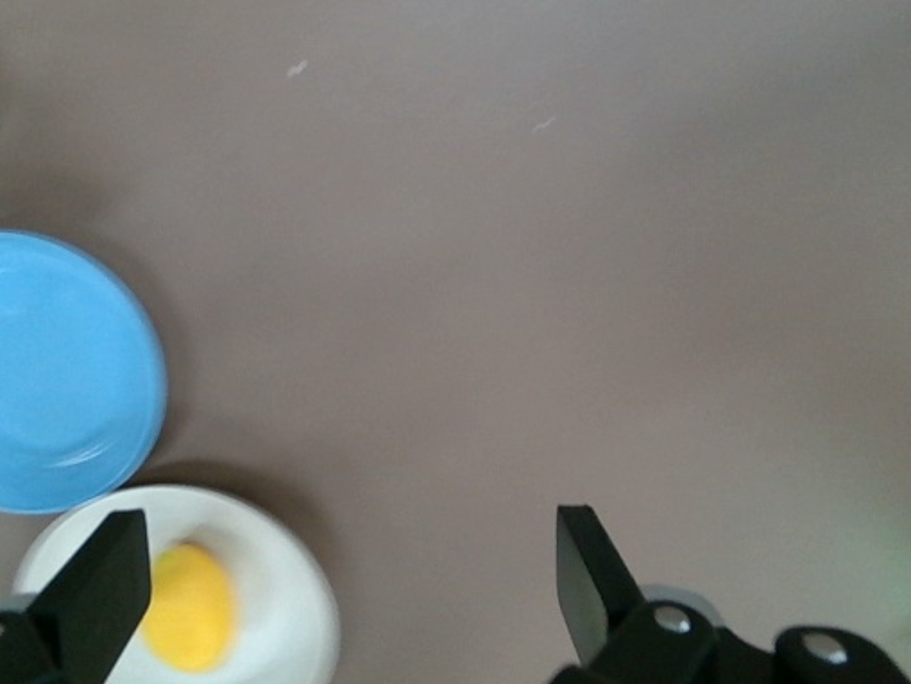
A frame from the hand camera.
Project the fingertip-to-blue plate at pixel 13,357 vector onto the approach axis: how long is it?
(A) 46 centimeters (B) 30 centimeters (C) 104 centimeters (D) 69 centimeters
B
Left of the end effector or right of it, where's the blue plate at pixel 13,357?
(A) left (B) right
A
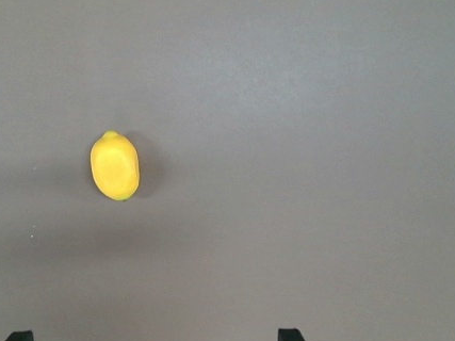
Project the fingertip-to-lemon vector onto the approach axis: how long is it?
(A) 21 centimeters (B) 109 centimeters (C) 63 centimeters (D) 36 centimeters
D
Left of the end effector or right of it, where's the lemon?
(A) left (B) right
A
